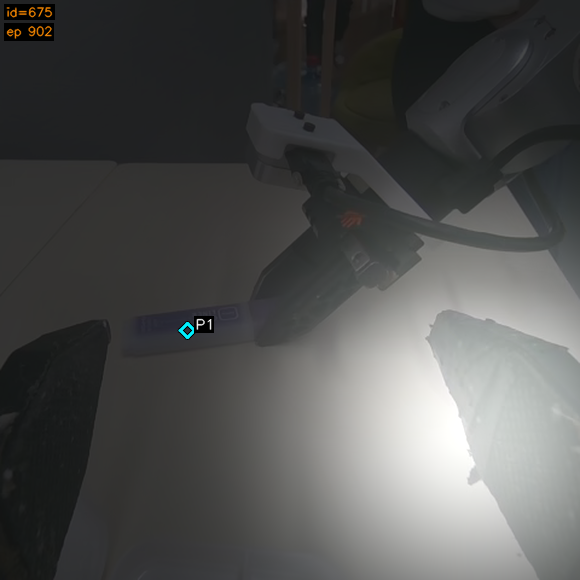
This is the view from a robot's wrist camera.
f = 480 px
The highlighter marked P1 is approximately 1.0 inches in width.
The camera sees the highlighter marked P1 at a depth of 11.3 inches.
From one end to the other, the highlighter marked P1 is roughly 3.5 inches.
